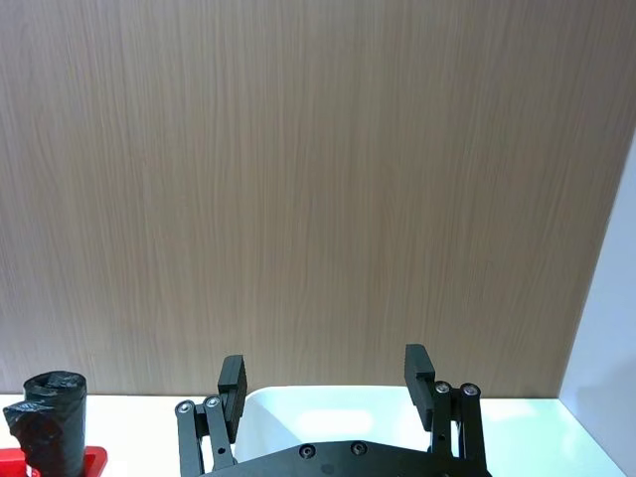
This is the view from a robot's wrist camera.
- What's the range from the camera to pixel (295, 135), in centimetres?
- around 43.9 cm
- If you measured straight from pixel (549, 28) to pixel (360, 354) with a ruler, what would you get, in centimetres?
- around 44.1 cm
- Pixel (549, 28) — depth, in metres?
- around 0.405 m
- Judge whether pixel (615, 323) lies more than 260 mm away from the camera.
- yep
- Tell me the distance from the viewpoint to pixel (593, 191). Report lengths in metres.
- around 0.463 m
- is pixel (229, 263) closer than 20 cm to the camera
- nope
